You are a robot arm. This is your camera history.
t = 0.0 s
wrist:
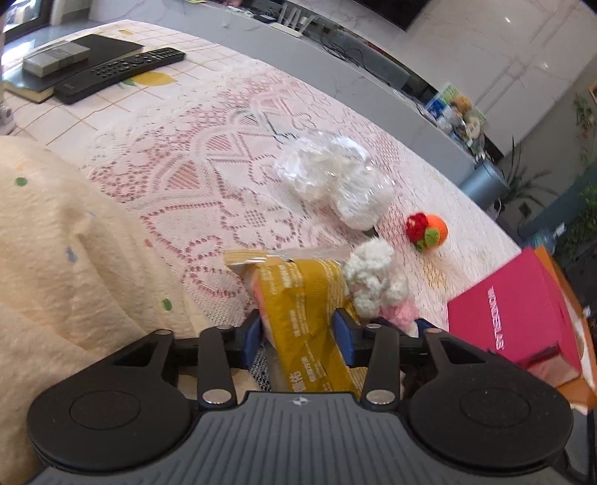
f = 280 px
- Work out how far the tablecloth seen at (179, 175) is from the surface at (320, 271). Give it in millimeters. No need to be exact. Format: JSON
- {"value_mm": 147}
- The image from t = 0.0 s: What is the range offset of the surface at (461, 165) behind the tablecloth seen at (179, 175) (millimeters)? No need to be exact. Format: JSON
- {"value_mm": 1307}
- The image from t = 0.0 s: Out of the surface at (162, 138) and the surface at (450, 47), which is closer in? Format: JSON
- {"value": "surface at (162, 138)"}
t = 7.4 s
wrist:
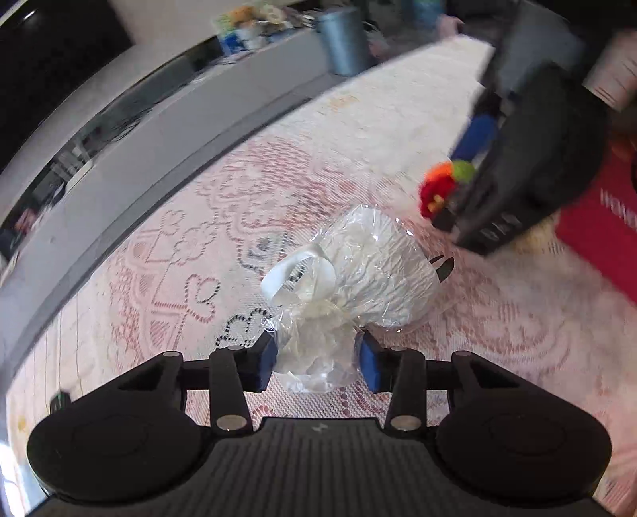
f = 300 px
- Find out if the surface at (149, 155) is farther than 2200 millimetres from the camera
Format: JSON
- {"value": false}
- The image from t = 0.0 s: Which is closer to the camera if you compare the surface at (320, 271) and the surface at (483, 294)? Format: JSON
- {"value": "surface at (320, 271)"}
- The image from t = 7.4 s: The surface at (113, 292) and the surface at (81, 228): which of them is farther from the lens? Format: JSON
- {"value": "surface at (81, 228)"}
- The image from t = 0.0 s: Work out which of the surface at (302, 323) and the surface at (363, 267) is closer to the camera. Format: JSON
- {"value": "surface at (302, 323)"}
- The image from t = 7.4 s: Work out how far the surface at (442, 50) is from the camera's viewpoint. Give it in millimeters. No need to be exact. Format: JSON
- {"value_mm": 393}
